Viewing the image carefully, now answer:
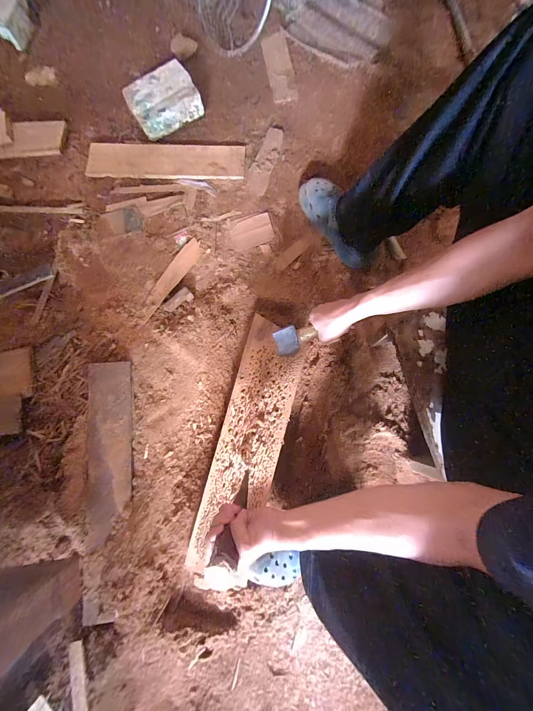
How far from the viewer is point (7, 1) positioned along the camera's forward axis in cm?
81.2

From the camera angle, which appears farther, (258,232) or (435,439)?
(258,232)

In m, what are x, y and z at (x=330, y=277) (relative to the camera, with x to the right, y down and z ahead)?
(0.164, -0.198, 0.701)

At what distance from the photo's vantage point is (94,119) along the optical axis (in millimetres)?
759

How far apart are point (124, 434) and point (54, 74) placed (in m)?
1.103

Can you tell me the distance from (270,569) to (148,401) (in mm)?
385

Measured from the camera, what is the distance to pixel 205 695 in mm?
516

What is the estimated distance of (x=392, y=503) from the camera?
316mm

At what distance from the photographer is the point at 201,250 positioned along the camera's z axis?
0.692 meters

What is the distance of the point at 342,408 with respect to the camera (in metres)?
0.604

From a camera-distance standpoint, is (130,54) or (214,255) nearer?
(214,255)

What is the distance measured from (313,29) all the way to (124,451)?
1.271m

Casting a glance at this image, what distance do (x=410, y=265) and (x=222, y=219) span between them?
0.488m

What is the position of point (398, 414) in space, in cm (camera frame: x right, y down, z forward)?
(29.4, 13.2, 61.5)

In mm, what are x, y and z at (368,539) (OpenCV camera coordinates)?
(119, 213, 320)

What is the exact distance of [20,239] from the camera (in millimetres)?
696

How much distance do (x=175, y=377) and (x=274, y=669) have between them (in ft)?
1.953

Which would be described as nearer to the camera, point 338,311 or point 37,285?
point 338,311

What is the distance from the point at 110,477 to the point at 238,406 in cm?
29.7

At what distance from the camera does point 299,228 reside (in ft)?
2.346

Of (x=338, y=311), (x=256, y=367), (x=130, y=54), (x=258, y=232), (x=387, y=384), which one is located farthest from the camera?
(x=130, y=54)

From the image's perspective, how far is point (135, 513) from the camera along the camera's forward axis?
1.769 feet

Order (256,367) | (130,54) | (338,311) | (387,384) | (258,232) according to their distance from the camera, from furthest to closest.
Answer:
(130,54), (258,232), (387,384), (256,367), (338,311)
